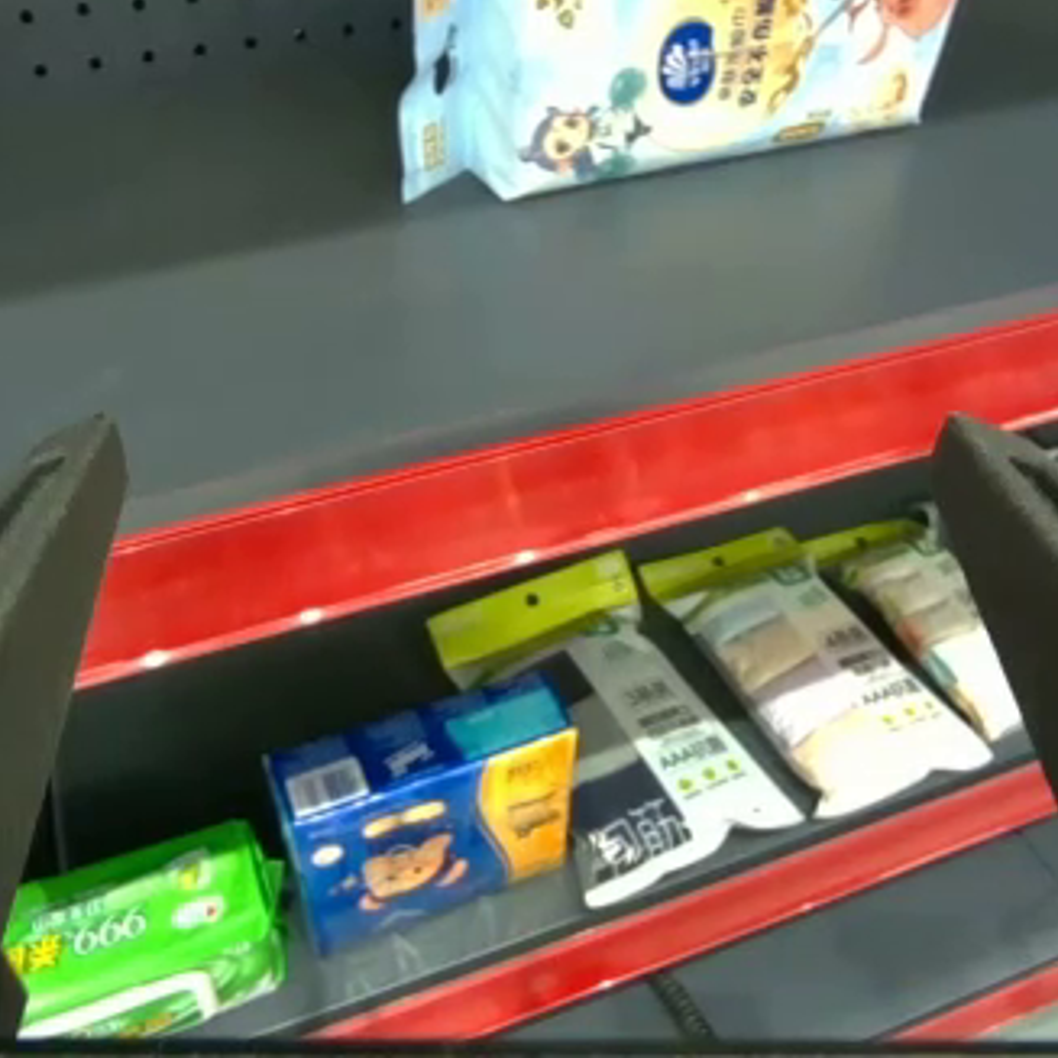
Q1. A person facing toward the camera: which side of the shelved pack at (655, 27) is the green pack at (143, 943) on for them, right or left?
A1. Right

Q2. After rotating the frame by 180°, which direction from the shelved pack at (655, 27), right or left, would you look to find the green pack at (143, 943)?
A2. Right

Q3. Which of the green pack at (143, 943) or the shelved pack at (655, 27) has the larger y coordinate if y increases downward in the image?
A3. The green pack

